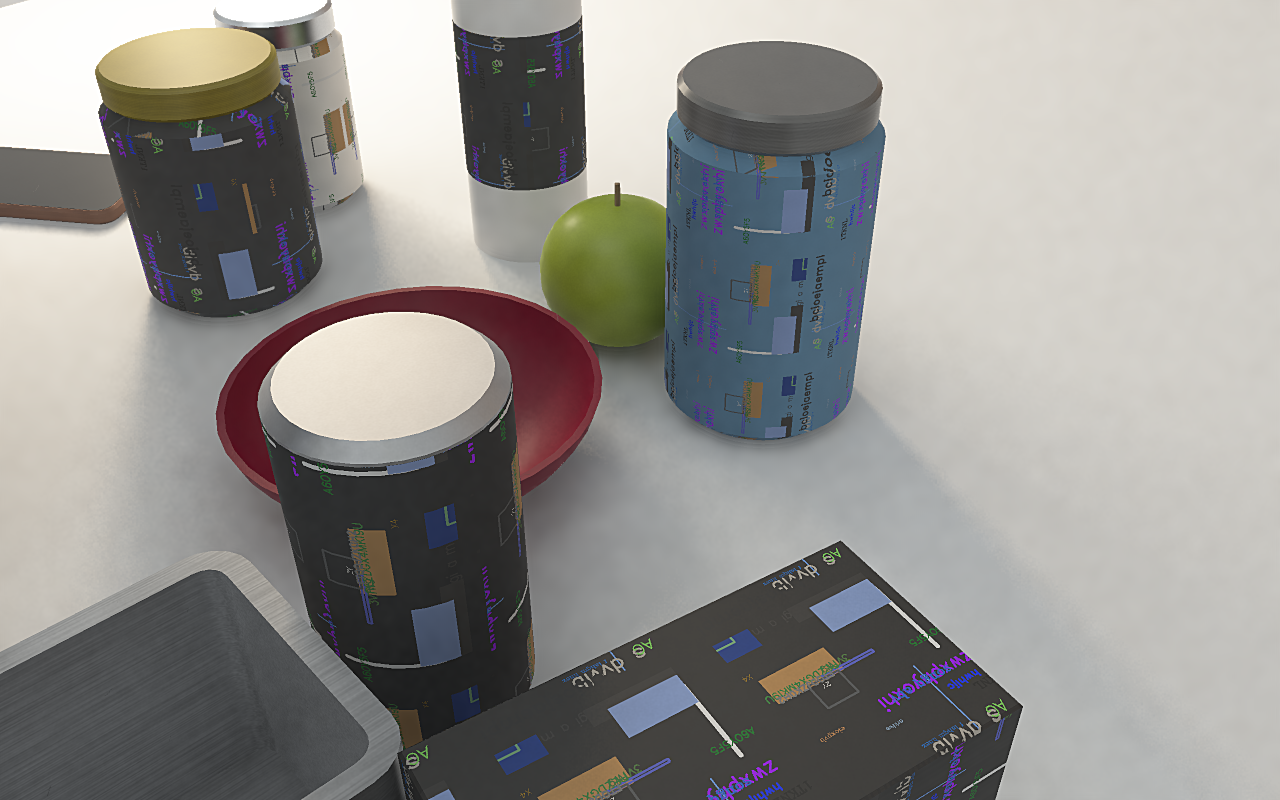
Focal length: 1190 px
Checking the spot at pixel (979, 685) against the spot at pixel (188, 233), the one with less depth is the spot at pixel (979, 685).
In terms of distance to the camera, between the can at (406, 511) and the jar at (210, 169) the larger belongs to the jar.
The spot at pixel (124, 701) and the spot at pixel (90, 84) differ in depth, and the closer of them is the spot at pixel (124, 701).
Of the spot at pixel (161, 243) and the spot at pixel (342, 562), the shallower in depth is the spot at pixel (342, 562).
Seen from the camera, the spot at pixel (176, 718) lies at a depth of 33 cm.
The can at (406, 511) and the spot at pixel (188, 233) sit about 28 cm from each other.
